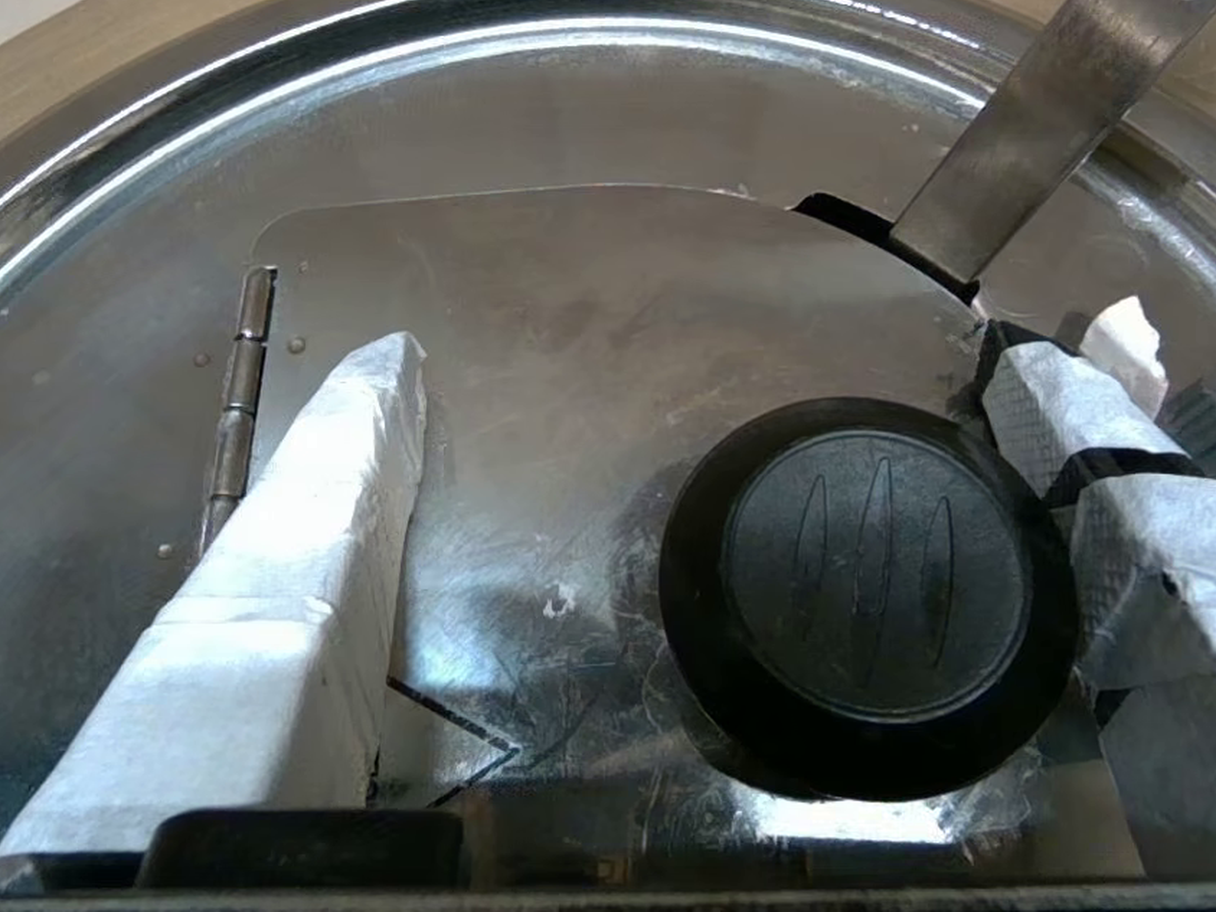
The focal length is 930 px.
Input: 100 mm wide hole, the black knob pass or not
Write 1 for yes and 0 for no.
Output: 1
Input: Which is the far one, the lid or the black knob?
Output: lid
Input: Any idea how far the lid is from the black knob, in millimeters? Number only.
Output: 62
